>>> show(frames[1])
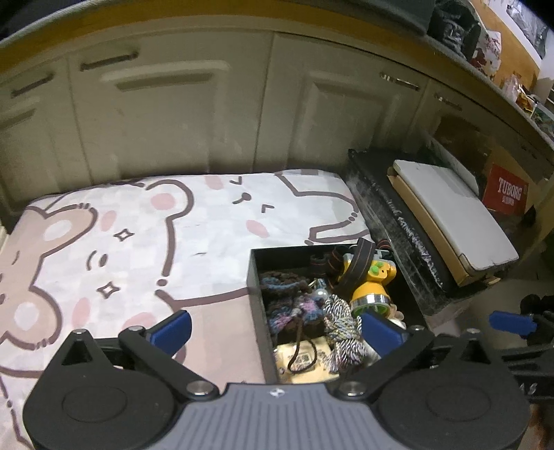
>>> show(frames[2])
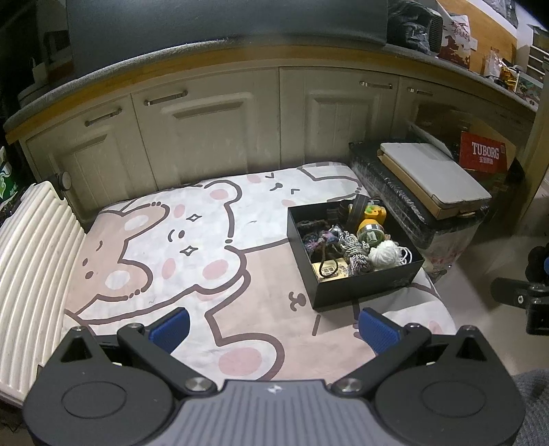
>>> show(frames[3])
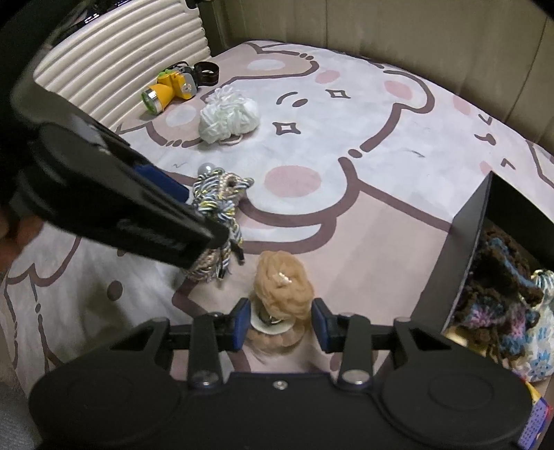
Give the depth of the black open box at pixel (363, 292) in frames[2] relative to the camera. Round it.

38 centimeters

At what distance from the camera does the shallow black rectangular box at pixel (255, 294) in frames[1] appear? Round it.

27 centimeters

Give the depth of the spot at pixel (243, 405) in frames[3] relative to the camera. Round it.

5 centimeters

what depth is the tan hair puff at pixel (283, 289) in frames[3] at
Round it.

14 centimeters

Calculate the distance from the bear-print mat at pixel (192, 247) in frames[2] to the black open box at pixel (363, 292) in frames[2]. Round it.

33 centimeters

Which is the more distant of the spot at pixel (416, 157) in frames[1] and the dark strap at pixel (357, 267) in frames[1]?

the spot at pixel (416, 157) in frames[1]

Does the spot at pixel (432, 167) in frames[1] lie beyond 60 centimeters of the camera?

no

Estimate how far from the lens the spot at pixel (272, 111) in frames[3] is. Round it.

28 centimeters

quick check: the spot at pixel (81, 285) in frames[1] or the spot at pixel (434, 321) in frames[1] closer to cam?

the spot at pixel (81, 285) in frames[1]

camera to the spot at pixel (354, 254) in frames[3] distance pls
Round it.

19 centimeters

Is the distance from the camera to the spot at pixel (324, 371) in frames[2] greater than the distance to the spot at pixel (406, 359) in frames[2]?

yes

